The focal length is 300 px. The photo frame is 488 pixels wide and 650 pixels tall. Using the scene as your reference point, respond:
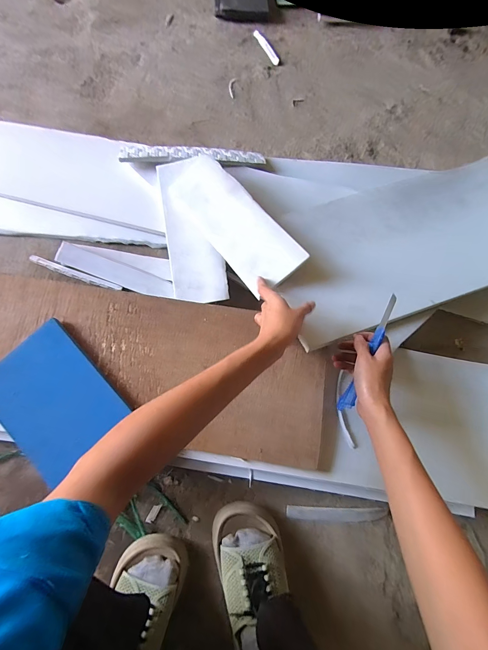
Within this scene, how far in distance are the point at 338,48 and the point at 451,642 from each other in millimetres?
1049

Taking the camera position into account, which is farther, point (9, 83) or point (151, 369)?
point (9, 83)

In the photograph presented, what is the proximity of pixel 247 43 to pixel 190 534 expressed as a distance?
1.062 meters

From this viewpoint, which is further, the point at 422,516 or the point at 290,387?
the point at 290,387

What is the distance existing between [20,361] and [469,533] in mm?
778

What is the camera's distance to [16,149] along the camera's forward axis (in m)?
0.664

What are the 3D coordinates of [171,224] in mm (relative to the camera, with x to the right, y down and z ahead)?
(-135, -188, 561)

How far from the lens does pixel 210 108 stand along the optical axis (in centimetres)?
68.9

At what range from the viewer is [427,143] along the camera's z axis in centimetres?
67.0

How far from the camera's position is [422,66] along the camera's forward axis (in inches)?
28.50

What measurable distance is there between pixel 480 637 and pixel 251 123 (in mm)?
840

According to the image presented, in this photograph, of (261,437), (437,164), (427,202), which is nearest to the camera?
(261,437)

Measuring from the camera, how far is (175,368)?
0.472 metres

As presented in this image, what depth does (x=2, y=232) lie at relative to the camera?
0.629 metres

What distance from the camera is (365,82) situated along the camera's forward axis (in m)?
0.710

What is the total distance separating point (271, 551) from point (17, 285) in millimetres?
577

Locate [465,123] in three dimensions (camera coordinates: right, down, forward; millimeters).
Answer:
(506, -461, 690)

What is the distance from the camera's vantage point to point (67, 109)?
70.4 centimetres

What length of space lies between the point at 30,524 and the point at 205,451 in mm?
278

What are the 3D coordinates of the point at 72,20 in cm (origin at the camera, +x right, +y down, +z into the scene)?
(-43.5, -77.2, 76.4)

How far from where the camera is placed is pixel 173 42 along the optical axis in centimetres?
73.7

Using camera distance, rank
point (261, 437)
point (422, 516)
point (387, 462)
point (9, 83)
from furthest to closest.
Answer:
point (9, 83)
point (261, 437)
point (387, 462)
point (422, 516)

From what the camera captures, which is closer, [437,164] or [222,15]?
[437,164]
